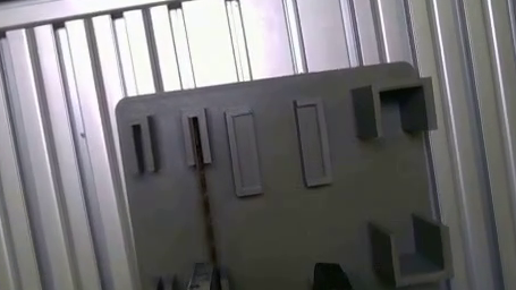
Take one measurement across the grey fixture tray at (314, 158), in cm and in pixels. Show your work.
Real span ≈ 20.6 cm
Edges: (136, 252), (432, 213)
Span in the image = √((432 - 136)² + (252 - 213)²) = 299 px
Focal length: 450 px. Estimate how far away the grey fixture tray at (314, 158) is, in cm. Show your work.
Distance = focal length × real span / span in the image = 450 × 20.6 / 299 = 31.0 cm
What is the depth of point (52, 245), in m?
0.306
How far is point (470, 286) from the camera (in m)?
0.323
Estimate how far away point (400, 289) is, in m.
0.313
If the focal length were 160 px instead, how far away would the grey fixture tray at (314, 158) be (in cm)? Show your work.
Distance = focal length × real span / span in the image = 160 × 20.6 / 299 = 11.0 cm
